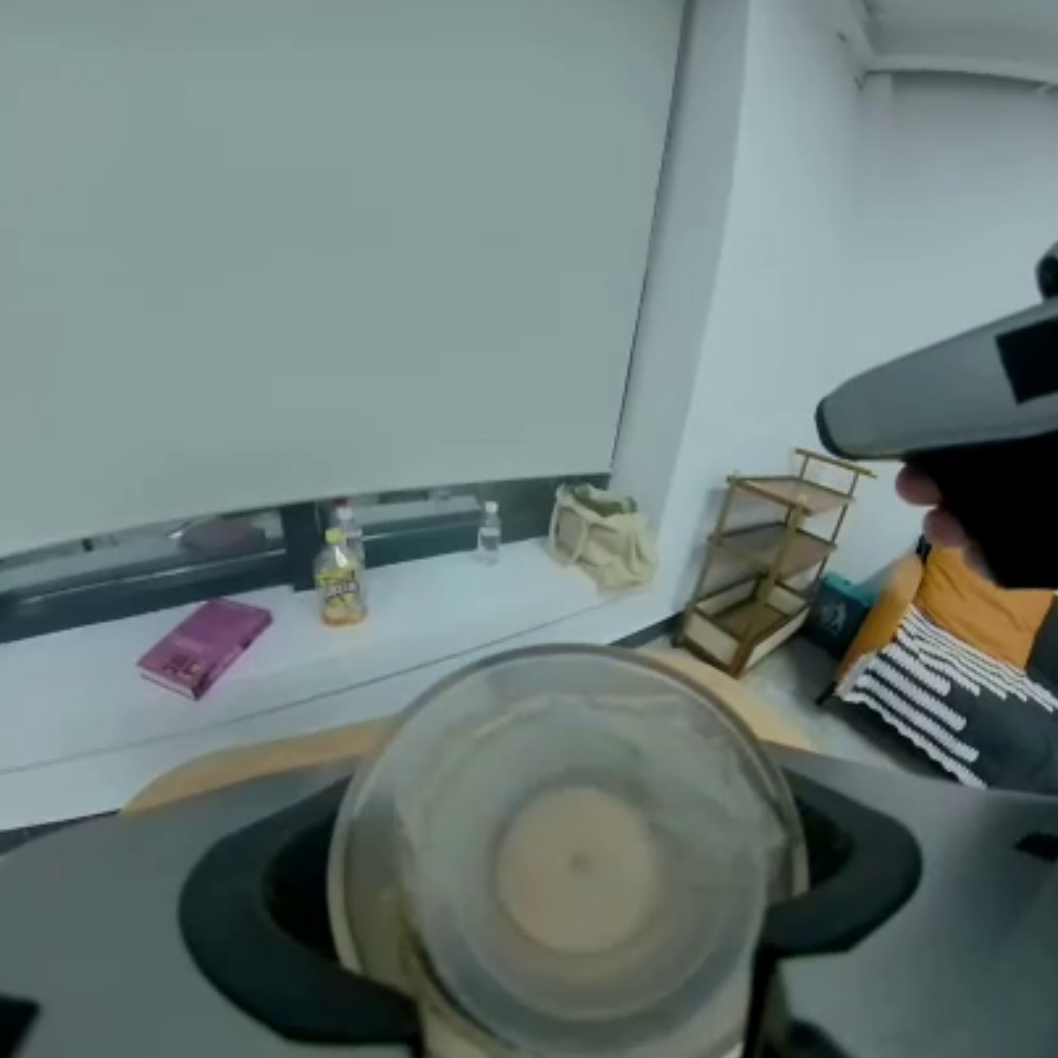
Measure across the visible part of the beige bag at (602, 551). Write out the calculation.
Real size ≈ 28.0 cm
Endpoints: (602, 492), (602, 586)
Apparent size = 586 − 492 = 94 px
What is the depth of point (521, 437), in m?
0.976
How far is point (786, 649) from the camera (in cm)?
160.8
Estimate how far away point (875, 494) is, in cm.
147.6
